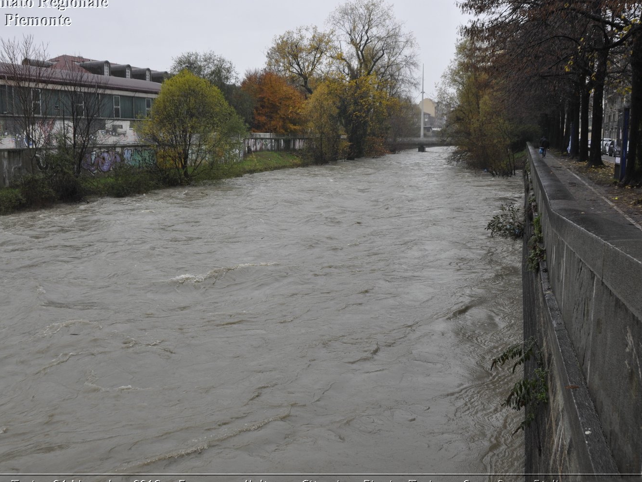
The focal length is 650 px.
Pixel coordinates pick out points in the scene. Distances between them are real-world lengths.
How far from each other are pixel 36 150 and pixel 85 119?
2.81 m

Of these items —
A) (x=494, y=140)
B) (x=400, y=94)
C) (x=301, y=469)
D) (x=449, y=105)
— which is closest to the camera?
(x=301, y=469)

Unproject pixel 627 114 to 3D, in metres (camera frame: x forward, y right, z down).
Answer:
(18.84, 8.72, -3.61)

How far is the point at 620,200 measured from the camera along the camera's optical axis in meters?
13.5

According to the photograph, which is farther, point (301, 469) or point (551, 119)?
point (551, 119)

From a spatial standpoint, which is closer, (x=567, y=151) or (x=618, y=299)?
(x=618, y=299)

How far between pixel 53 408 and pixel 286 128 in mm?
52519

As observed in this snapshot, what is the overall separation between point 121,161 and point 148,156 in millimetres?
1501

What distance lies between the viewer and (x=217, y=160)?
33.4 meters

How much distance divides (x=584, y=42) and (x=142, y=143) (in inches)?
934

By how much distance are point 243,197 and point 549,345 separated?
23.1 metres

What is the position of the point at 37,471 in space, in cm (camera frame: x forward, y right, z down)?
(577, -256, 208)

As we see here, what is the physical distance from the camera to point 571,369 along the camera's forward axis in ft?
13.1

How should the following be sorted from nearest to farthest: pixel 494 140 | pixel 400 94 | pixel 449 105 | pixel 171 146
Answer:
pixel 171 146
pixel 494 140
pixel 449 105
pixel 400 94

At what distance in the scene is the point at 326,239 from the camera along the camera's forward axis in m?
17.3

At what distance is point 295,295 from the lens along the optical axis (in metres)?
11.5

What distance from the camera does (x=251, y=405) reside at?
702cm

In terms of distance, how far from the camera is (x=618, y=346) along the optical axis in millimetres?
3122

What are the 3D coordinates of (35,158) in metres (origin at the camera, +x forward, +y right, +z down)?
(26.19, -11.76, -3.41)

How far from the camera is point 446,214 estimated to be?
72.5ft

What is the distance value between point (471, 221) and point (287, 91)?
1633 inches

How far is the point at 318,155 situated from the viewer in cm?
5269

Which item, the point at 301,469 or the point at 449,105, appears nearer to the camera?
the point at 301,469
